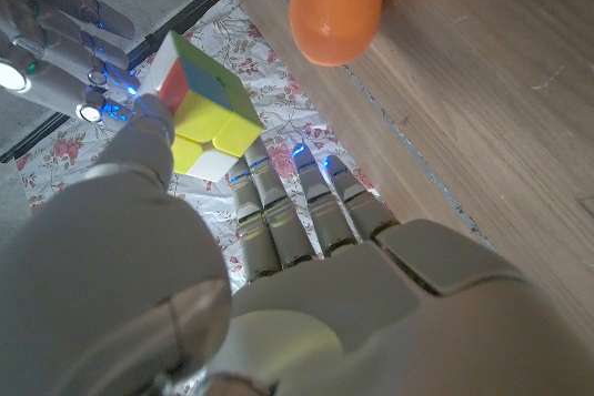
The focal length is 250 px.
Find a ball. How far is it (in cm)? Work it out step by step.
Location: (333, 28)
Opposite edges: (292, 32), (375, 32)
Size in pixels = 375 - 292 = 83 px
Actual size ≈ 6.5 cm
Distance from the camera = focal length * actual size / size in pixels = 250 * 6.5 / 83 = 19.6 cm
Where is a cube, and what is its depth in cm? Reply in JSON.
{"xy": [203, 113], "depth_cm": 12.5}
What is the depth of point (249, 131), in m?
0.14
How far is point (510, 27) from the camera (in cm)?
13.2
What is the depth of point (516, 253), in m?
0.24
